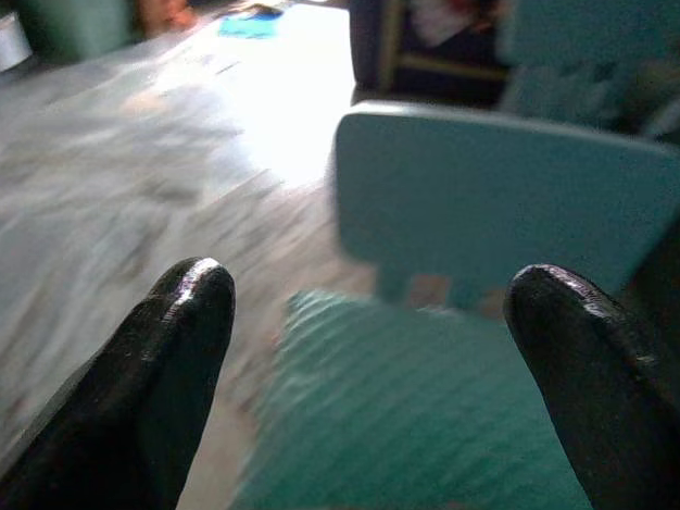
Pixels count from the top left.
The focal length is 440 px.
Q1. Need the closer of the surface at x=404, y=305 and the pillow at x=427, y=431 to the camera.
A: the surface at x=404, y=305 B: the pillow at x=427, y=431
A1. B

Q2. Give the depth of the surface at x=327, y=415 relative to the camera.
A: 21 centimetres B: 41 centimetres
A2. B

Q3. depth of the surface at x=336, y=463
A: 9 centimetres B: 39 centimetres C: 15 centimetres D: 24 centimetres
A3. B

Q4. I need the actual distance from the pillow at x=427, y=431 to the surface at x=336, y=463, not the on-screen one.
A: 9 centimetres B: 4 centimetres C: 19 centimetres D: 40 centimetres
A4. A

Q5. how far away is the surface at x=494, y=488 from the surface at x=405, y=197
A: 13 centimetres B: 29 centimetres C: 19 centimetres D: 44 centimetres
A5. B

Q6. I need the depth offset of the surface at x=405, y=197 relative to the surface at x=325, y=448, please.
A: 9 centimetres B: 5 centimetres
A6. A

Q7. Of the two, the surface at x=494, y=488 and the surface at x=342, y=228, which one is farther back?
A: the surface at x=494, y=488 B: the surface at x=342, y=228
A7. B

